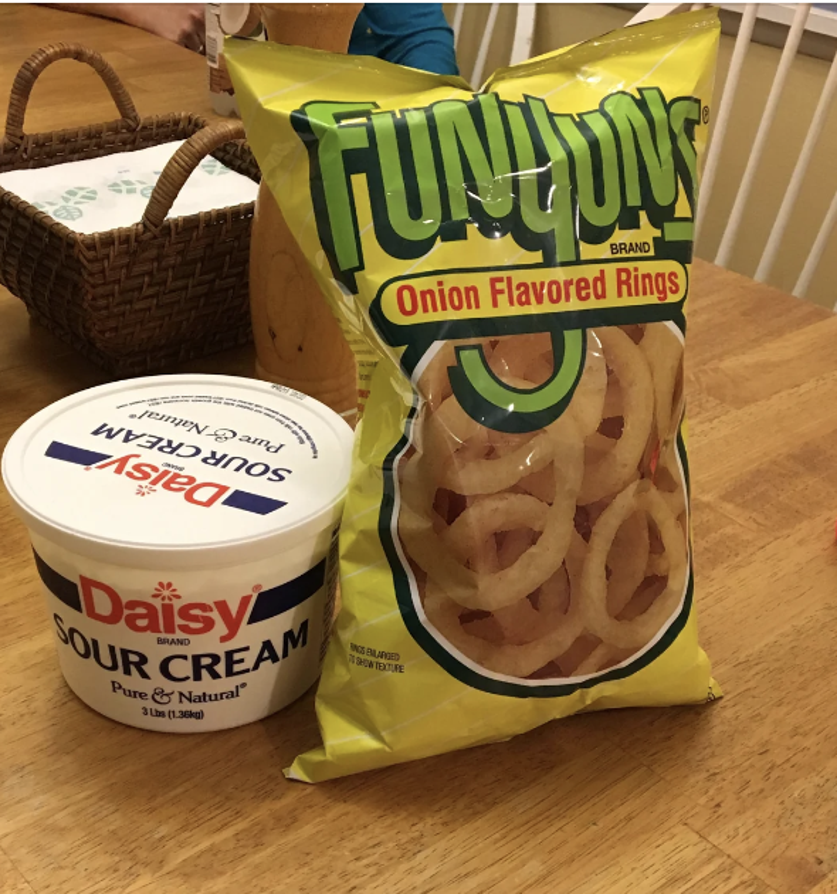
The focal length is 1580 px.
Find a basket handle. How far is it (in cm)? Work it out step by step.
Location: (186, 168)
Endpoints: (142, 223), (227, 121)
Apparent span = sqrt((227 - 142)^2 + (223 - 121)^2) = 133 px
Real span ≈ 8.0 cm
Distance = focal length * real span / apparent span = 1580 * 8.0 / 133 = 95.0 cm
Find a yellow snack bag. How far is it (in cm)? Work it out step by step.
Location: (498, 375)
Endpoints: (498, 74), (504, 738)
Apparent span = sqrt((504 - 498)^2 + (738 - 74)^2) = 664 px
Real span ≈ 31.8 cm
Distance = focal length * real span / apparent span = 1580 * 31.8 / 664 = 75.7 cm
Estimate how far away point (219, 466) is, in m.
0.787
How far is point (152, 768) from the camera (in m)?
0.754
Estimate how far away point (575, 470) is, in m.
0.753
